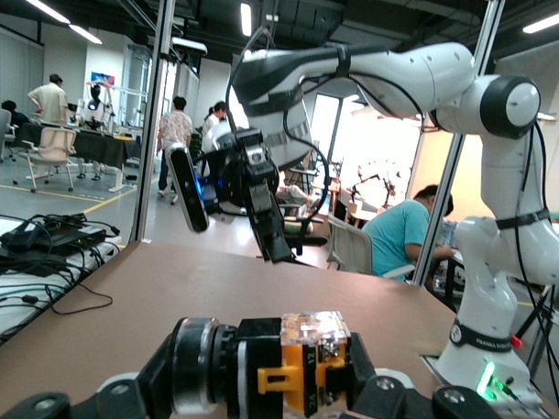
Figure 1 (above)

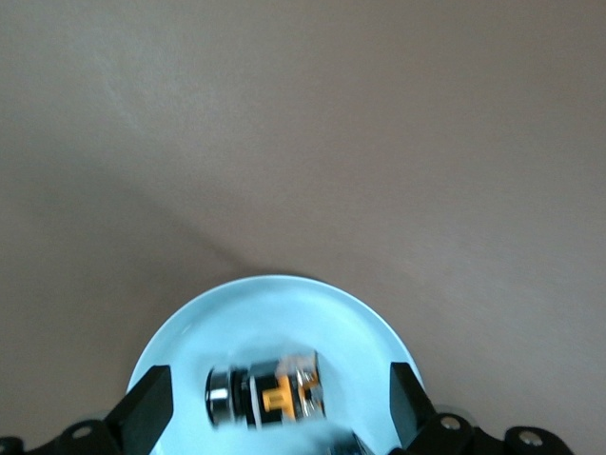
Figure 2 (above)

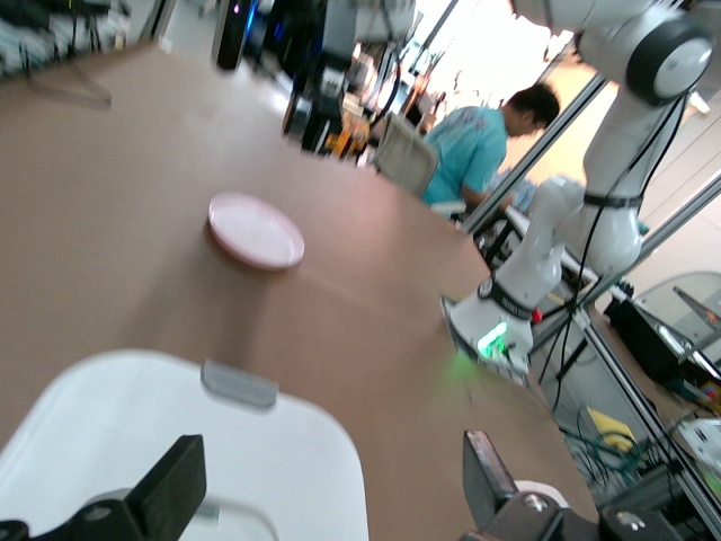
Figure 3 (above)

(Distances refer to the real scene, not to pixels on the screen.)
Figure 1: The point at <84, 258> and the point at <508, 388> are 125.2 centimetres apart.
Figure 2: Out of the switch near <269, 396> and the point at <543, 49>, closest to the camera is the switch near <269, 396>.
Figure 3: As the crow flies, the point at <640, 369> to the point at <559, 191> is 116.2 centimetres.
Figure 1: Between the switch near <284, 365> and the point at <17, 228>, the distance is 133.2 centimetres.
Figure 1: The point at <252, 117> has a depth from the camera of 51.0 centimetres.
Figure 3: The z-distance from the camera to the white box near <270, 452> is 32.2 centimetres.
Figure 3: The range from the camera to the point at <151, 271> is 61.1 centimetres.
